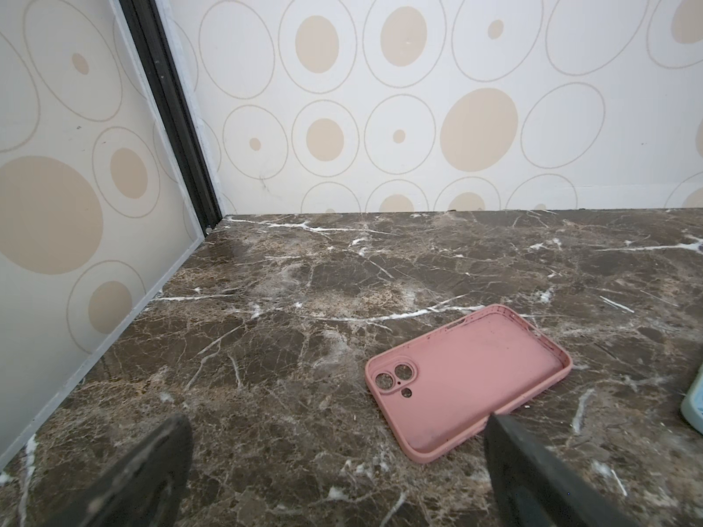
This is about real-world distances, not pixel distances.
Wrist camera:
Estimate the distance that separates pixel (400, 210) and pixel (1, 202). -> 457 millimeters
Estimate the distance that separates pixel (48, 409) and pixel (268, 157). -> 377 millimeters
Estimate the distance that separates pixel (530, 188) and pixel (226, 394). -> 486 millimeters
What's the camera's distance to pixel (268, 157)? -> 465 millimeters
Give me the range from the camera to pixel (400, 210). -> 496 millimeters
For this image, is the camera closer to pixel (530, 188) or not, when compared with pixel (48, 409)? -> No
I'd like the distance from the camera to pixel (226, 394). -> 228 millimeters
Compute the depth of pixel (172, 23) in camera coordinates. -> 383 millimeters
